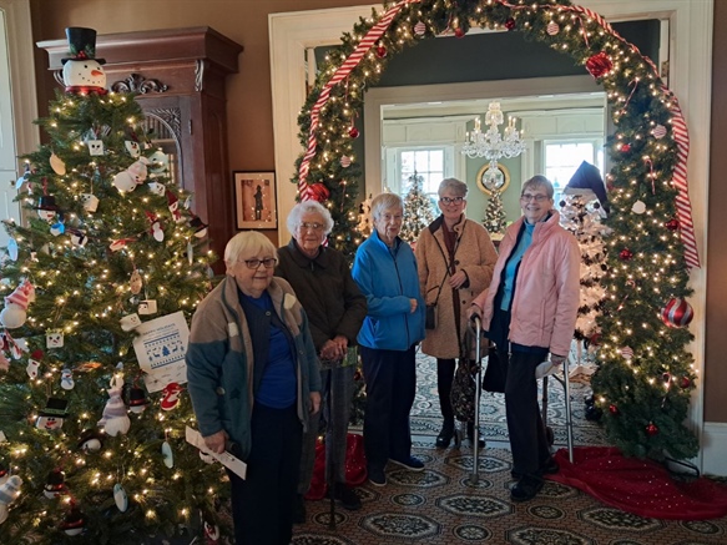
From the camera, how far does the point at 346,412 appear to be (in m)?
2.95

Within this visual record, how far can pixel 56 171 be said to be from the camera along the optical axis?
2.39 meters

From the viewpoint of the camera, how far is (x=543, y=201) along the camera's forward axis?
2.98m

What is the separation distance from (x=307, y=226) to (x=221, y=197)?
4.79 ft

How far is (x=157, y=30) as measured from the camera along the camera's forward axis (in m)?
3.61

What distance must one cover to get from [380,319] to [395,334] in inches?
4.2

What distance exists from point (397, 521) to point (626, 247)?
185 cm

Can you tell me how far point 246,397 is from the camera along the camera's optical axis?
210 centimetres

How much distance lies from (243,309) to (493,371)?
73.6 inches

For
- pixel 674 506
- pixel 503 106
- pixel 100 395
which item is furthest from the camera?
pixel 503 106

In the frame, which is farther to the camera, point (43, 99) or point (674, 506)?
point (43, 99)

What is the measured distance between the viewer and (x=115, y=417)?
232 cm

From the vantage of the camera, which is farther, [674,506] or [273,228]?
[273,228]

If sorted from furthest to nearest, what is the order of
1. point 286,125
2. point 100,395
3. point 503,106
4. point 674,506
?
point 503,106, point 286,125, point 674,506, point 100,395

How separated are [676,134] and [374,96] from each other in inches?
139

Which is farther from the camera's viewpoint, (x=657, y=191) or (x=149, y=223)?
(x=657, y=191)

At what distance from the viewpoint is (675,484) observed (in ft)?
10.6

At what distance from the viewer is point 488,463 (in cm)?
357

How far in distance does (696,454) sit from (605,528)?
0.82m

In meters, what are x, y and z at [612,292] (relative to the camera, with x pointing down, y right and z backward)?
(0.11, 1.36, -3.38)

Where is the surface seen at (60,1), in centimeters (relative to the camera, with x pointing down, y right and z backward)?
(-179, -200, -410)

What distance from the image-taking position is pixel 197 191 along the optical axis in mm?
3778

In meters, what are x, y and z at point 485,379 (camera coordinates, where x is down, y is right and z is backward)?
(0.61, 0.70, -3.54)
